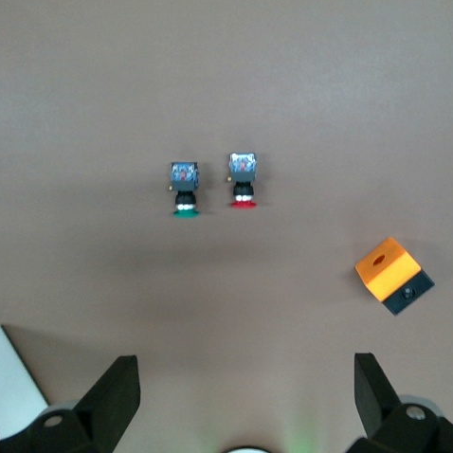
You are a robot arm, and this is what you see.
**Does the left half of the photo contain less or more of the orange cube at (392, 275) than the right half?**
less

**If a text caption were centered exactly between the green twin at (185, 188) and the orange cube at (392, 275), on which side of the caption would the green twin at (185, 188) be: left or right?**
left

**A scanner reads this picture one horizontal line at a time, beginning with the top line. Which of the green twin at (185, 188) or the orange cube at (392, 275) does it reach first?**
the green twin

